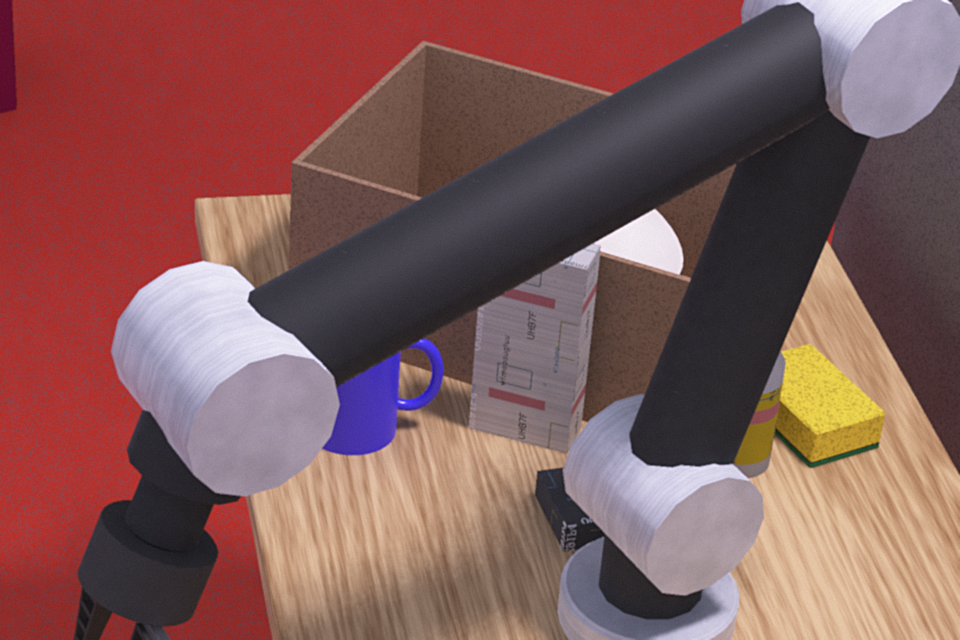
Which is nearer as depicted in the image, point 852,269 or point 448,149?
point 448,149

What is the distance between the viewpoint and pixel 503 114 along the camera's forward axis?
7.657ft

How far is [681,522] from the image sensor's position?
70.90 inches

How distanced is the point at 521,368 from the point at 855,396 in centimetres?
29.5

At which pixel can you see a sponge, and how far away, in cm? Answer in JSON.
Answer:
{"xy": [824, 411], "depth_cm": 211.2}

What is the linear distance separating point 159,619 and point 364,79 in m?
2.571

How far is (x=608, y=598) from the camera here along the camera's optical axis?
189.3cm

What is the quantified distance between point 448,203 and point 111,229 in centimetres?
214.3

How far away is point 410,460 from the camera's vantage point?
2083mm

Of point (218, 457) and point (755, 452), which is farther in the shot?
point (755, 452)

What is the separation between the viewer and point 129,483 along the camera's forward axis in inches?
125.40

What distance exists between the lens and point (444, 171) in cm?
239.6

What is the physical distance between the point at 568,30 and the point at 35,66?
0.913 m

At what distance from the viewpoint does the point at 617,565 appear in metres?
1.870

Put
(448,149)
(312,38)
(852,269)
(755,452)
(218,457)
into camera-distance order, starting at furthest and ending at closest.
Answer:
(312,38), (852,269), (448,149), (755,452), (218,457)

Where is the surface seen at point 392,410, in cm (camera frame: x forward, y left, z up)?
(208.2, 7.3, -7.6)

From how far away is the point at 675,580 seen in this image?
1.833 m

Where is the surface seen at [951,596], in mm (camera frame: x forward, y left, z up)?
(1982, -376, -220)
